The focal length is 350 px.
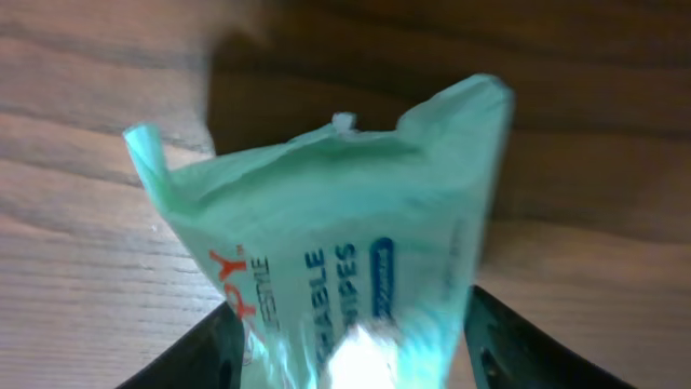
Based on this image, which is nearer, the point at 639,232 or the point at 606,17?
the point at 606,17

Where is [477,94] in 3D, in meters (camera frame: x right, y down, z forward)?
(0.032, -0.023, 0.082)

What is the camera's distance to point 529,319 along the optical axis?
11.5 cm

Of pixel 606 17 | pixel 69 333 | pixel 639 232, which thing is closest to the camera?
pixel 606 17

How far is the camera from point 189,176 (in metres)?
0.084

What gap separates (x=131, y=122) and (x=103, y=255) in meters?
0.045

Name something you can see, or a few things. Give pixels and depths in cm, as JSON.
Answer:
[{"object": "wipes packet", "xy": [356, 238], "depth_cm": 8.0}]

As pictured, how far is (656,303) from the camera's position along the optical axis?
11.1 cm

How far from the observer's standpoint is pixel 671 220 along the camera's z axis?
0.320 feet

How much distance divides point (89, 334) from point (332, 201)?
10.6 cm

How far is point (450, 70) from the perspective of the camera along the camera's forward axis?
0.263 feet

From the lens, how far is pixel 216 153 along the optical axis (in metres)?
0.090

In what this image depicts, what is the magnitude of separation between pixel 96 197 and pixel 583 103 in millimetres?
128

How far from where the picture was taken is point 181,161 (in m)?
0.091

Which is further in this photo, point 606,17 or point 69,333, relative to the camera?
point 69,333

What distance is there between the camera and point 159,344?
0.122 m

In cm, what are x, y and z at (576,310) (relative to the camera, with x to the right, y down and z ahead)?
(7.6, 3.8, 11.3)

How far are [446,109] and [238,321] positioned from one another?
76mm
